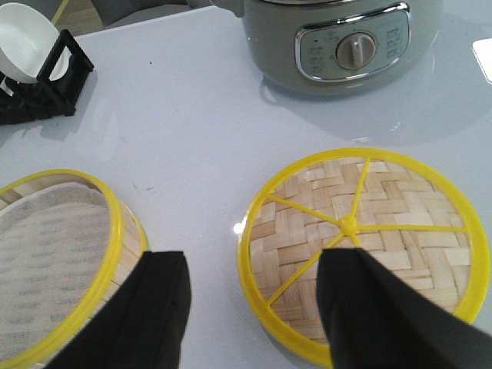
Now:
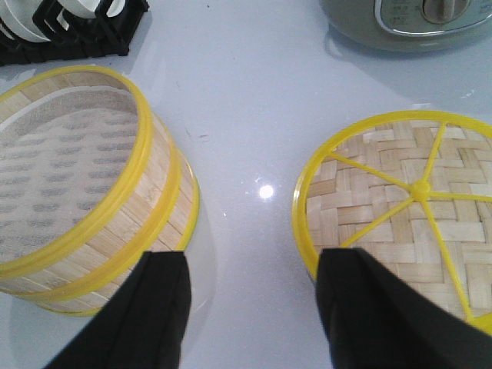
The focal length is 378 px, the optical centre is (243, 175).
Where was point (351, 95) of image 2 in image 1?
[287, 138]
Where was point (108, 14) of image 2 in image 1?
[51, 79]
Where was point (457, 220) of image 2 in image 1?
[384, 250]
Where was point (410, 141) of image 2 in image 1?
[339, 177]
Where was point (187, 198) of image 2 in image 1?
[133, 254]
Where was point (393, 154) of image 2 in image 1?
[324, 191]
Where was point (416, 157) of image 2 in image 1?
[344, 193]
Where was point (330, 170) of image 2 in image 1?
[269, 212]
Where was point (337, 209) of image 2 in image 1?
[278, 250]
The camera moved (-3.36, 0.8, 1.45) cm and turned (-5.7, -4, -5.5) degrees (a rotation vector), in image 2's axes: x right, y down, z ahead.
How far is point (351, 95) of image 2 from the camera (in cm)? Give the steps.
In image 1: (287, 138)
Lens distortion: small
Without the rotation = (287, 138) rotated by (5.7, 4, 5.5) degrees = (320, 105)
Shift in x = 320 - 351 = -31 px
Pixels from centre = 320 - 243 = 77 px
Depth = (focal length × move right - pixels from centre × move ahead) / shift = (378 × (-3.36) - 77 × 1.45) / (-31) = (-1270.08 - 111.65) / (-31) = -1381.73 / (-31) = 44.6 cm
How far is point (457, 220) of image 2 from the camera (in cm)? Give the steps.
In image 1: (384, 250)
Lens distortion: small
Without the rotation = (384, 250) rotated by (5.7, 4, 5.5) degrees = (406, 228)
Shift in x = 406 - 457 = -51 px
Pixels from centre = 406 - 243 = 163 px
Depth = (focal length × move right - pixels from centre × move ahead) / shift = (378 × (-3.36) - 163 × 1.45) / (-51) = (-1270.08 - 236.35) / (-51) = -1506.43 / (-51) = 29.5 cm
